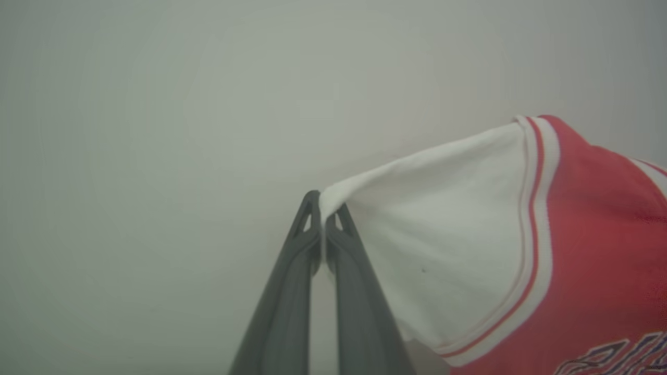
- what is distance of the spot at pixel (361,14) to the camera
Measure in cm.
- 21.5 cm
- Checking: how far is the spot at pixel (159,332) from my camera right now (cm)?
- 28.3 cm
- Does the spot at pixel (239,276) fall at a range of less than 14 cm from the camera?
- no
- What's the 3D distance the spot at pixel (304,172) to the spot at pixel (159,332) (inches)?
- 9.9 in
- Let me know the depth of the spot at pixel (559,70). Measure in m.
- 0.214 m
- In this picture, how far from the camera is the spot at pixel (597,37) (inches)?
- 8.0 in
